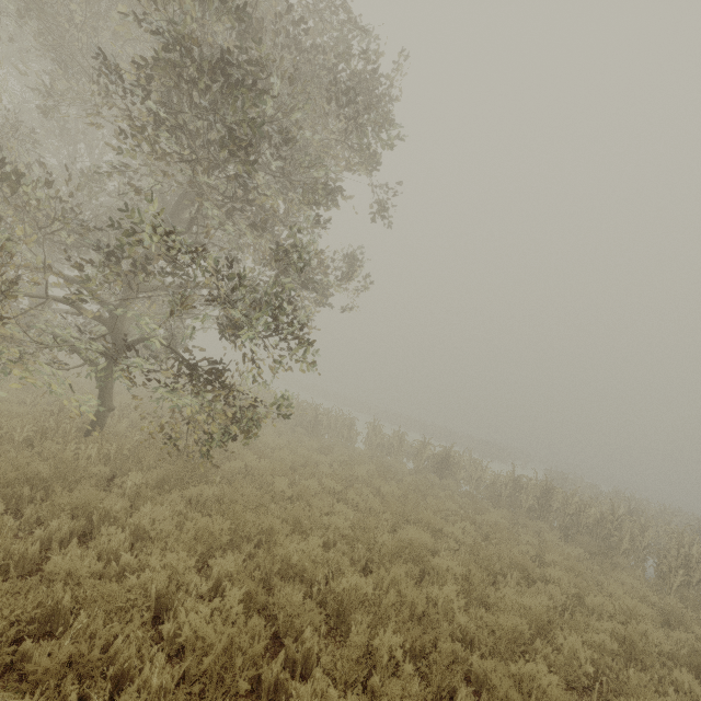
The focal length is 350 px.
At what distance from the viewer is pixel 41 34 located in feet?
22.4

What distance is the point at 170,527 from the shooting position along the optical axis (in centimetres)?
508

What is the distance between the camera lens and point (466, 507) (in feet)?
39.8

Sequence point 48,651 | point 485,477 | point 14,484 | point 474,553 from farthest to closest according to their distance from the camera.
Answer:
point 485,477 → point 474,553 → point 14,484 → point 48,651

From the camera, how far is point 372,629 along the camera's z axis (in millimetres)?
4395

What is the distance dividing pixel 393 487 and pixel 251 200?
338 inches

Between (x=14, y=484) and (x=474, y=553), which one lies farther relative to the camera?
(x=474, y=553)

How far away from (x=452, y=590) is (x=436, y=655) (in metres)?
1.47

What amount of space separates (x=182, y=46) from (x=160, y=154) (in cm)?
215

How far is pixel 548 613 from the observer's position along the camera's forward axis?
651 centimetres

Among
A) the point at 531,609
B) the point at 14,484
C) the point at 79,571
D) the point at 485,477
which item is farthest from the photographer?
the point at 485,477

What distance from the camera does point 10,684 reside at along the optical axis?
2.69m

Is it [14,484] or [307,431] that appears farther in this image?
[307,431]

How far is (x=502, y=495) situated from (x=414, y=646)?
40.1ft

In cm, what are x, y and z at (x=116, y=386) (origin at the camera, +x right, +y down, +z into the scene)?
(-916, 139, 1373)

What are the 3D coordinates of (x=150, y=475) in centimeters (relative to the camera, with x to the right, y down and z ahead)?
(-393, 246, 688)

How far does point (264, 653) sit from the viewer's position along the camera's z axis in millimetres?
3996

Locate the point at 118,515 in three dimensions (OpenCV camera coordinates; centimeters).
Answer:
(-346, 246, 523)

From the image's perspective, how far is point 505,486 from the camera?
14820mm

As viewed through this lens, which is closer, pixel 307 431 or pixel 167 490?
pixel 167 490

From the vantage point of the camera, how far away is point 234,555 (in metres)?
4.96

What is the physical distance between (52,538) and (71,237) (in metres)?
4.91
